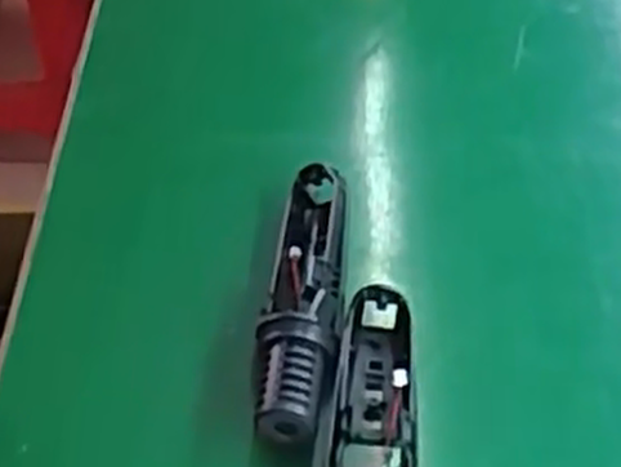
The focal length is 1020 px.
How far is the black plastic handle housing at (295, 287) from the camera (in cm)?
40.3
